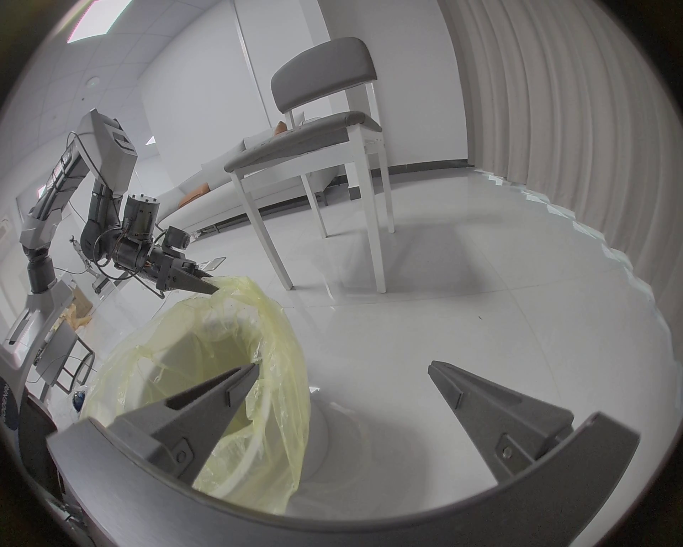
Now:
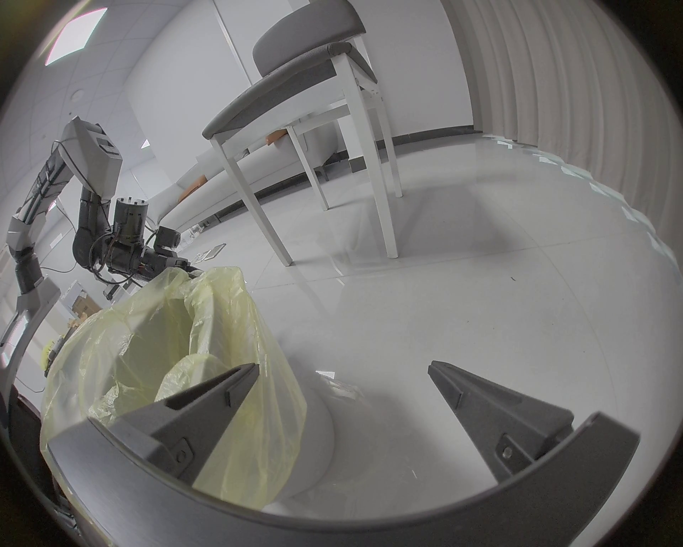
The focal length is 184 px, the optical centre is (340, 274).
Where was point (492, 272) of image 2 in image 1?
[463, 311]
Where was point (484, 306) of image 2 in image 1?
[453, 340]
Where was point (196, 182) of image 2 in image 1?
[198, 190]
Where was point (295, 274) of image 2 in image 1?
[295, 298]
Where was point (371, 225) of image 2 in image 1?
[365, 259]
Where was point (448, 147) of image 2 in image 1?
[442, 182]
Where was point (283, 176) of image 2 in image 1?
[286, 197]
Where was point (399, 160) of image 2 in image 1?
[394, 193]
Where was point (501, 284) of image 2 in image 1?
[469, 322]
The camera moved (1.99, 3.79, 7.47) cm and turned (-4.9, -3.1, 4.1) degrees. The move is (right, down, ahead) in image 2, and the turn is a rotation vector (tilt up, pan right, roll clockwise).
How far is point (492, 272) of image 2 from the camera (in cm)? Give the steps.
In image 1: (463, 311)
Lens distortion: too large to triangulate
Depth by eye ~ 30.3 cm
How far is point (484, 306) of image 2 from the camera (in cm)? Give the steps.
In image 1: (453, 340)
Lens distortion: too large to triangulate
Depth by eye ~ 26.7 cm
